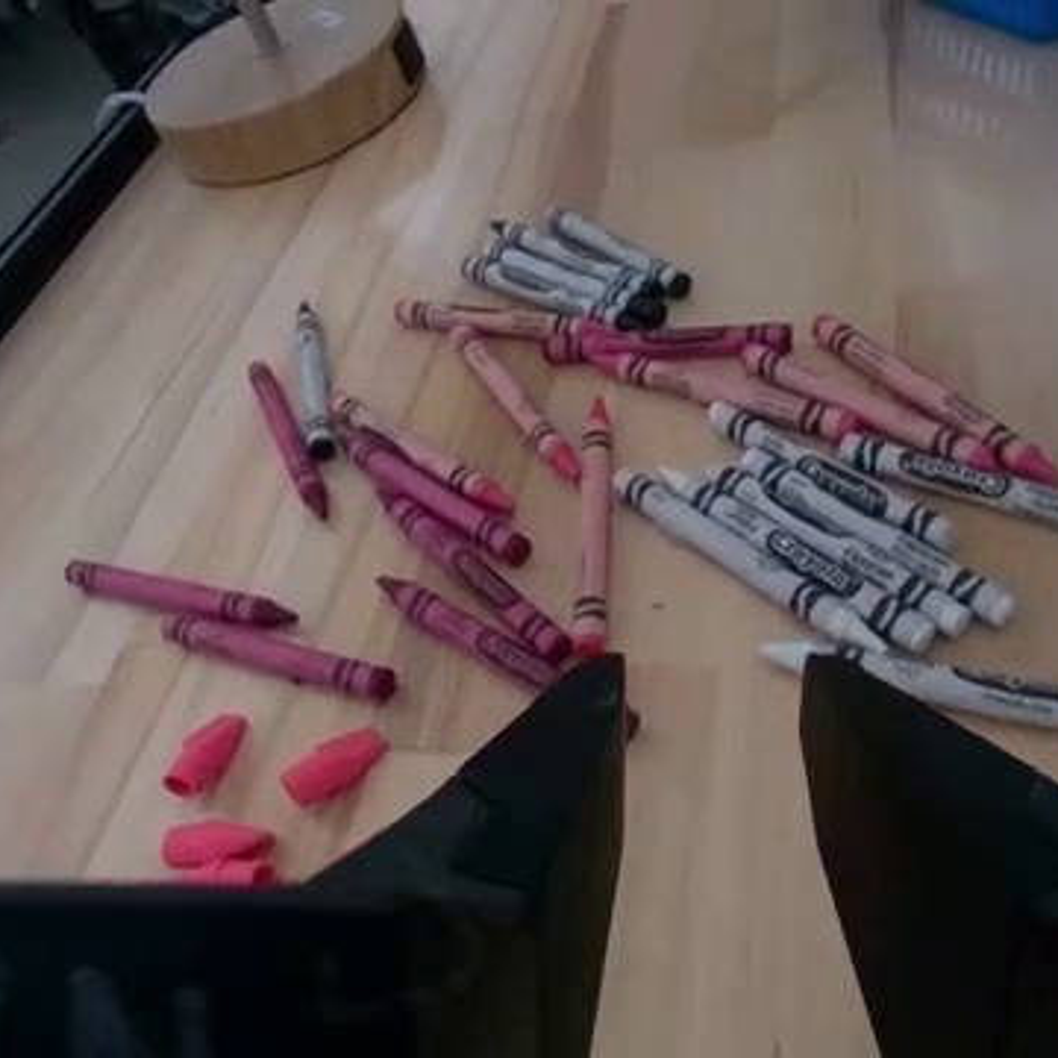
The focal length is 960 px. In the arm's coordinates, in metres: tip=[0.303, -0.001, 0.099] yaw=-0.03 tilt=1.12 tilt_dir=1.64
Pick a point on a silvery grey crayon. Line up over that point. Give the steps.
Silvery grey crayon: at (645, 498)
Going straight down, the gripper lands at: (805, 998)
Gap right in the picture ~ -0.027 m
Gap up in the picture ~ 0.129 m
Picture right, in the arm's axes = (cos(yaw), sin(yaw)) = (cos(-0.03), sin(-0.03)) = (1.000, -0.030)
Picture up, in the arm's axes = (-sin(yaw), cos(yaw)) = (0.030, 1.000)
Move = gap right * picture right + gap up * picture up = -0.027 * (1.000, -0.030) + 0.129 * (0.030, 1.000) = (-0.023, 0.130) m
New position = tip + move = (0.303, -0.001) + (-0.023, 0.130) = (0.280, 0.129) m
Distance to move = sqrt((-0.023)**2 + 0.130**2) = 0.132 m
Lined up before the move (within 0.02 m)? 0.132 >= 0.02, so no
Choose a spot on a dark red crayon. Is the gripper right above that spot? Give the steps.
Dark red crayon: at (248, 648)
Going straight down, the gripper lands at: (805, 998)
Gap right in the picture ~ -0.141 m
Gap up in the picture ~ 0.099 m
Picture right, in the arm's axes = (cos(yaw), sin(yaw)) = (cos(-0.03), sin(-0.03)) = (1.000, -0.030)
Picture up, in the arm's axes = (-sin(yaw), cos(yaw)) = (0.030, 1.000)
Move = gap right * picture right + gap up * picture up = -0.141 * (1.000, -0.030) + 0.099 * (0.030, 1.000) = (-0.138, 0.103) m
New position = tip + move = (0.303, -0.001) + (-0.138, 0.103) = (0.165, 0.102) m
Distance to move = sqrt((-0.138)**2 + 0.103**2) = 0.172 m
Lined up (within 0.02 m)? 0.172 >= 0.02, so no
